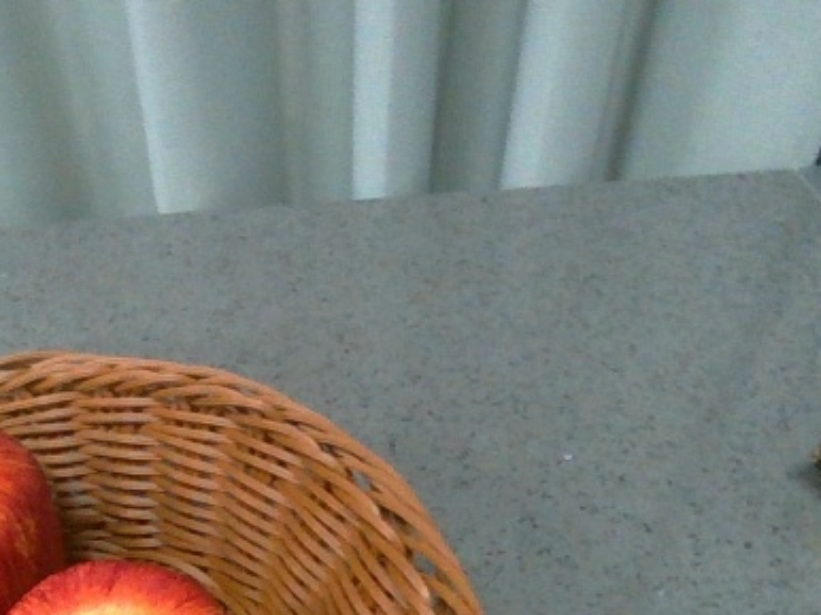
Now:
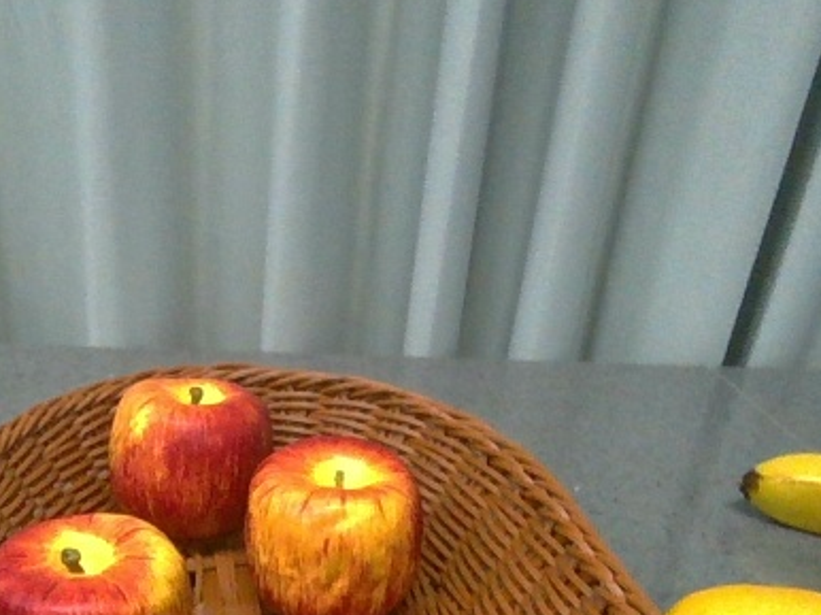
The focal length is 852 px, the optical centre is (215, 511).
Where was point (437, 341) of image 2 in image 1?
[395, 181]
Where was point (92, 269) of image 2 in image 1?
out of view
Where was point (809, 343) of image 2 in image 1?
out of view
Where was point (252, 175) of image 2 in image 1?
out of view
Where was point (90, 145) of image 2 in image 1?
out of view
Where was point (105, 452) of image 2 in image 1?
out of view
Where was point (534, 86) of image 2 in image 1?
out of view
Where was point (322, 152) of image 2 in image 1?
out of view
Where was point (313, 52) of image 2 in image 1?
out of view
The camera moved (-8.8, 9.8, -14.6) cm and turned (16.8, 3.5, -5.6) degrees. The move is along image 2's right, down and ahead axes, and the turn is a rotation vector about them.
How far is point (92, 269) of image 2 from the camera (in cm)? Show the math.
Same point in image 1: out of view, so can't triangulate
Depth ≈ 62.7 cm
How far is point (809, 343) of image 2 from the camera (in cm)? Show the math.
Same point in image 1: out of view, so can't triangulate
Depth ≈ 64.4 cm
